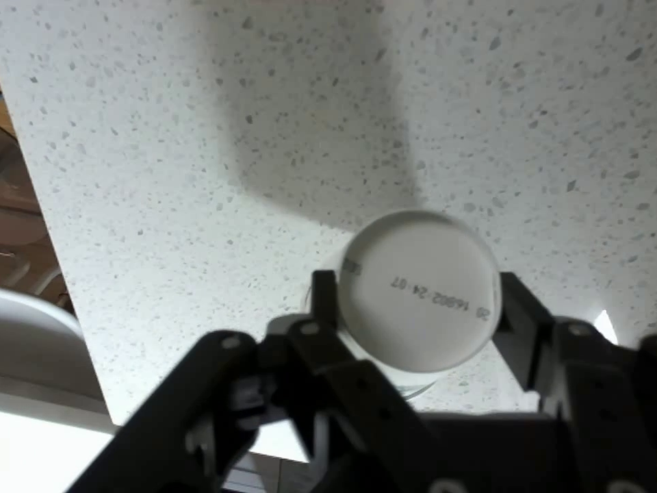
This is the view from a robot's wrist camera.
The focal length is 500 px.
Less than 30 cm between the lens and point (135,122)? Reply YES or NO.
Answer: YES
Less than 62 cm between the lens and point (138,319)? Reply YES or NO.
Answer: YES
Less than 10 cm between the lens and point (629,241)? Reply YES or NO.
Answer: NO
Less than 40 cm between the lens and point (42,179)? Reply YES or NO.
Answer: YES
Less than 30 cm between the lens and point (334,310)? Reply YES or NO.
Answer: YES
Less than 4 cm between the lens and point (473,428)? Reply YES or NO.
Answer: NO
